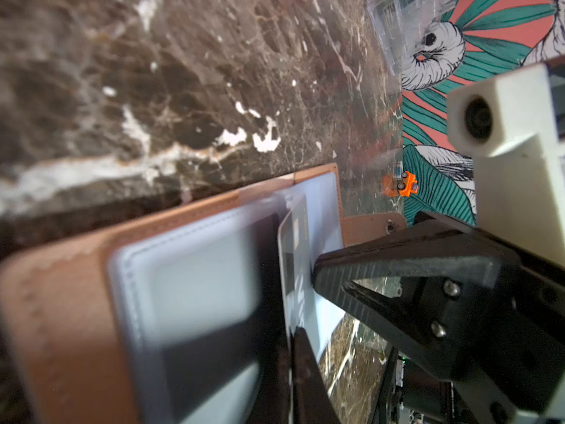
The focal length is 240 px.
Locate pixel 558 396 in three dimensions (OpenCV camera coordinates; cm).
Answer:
(9.9, 6.2, 8.3)

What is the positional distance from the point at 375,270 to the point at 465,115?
0.084 metres

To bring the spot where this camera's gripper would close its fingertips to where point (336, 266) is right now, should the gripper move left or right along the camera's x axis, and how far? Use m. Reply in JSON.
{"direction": "right", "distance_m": 0.025}

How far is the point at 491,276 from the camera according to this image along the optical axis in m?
0.101

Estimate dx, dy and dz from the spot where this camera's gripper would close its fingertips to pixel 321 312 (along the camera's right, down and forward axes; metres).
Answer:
(0.020, 0.007, 0.044)

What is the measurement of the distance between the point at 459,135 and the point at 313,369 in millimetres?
123

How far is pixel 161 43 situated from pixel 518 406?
0.555 ft

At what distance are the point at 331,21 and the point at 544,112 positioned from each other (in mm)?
146

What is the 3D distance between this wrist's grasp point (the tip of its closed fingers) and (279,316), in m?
0.010

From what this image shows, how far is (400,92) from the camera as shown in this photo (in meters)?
0.535

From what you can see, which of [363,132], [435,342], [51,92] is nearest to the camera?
[51,92]

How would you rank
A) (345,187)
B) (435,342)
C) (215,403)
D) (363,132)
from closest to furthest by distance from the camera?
(215,403), (435,342), (345,187), (363,132)

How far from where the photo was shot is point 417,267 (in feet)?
0.359

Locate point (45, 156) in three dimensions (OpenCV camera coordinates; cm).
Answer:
(-4.6, -1.0, 4.7)

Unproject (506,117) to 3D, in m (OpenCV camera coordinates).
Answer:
(0.090, -0.035, 0.092)

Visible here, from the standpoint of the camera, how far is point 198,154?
7.7 cm

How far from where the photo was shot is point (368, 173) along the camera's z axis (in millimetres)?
270

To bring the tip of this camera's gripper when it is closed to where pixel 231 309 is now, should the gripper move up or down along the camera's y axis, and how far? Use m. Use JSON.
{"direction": "up", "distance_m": 0.019}

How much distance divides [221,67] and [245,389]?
106mm

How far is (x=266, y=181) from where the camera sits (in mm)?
103

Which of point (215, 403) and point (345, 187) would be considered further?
point (345, 187)

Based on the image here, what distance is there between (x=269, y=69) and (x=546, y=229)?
13.9 cm

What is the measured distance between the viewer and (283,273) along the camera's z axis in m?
0.089

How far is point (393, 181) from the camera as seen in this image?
434 millimetres

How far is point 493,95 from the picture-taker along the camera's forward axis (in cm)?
9.2

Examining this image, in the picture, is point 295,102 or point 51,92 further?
point 295,102

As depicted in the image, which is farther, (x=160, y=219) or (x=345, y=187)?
(x=345, y=187)
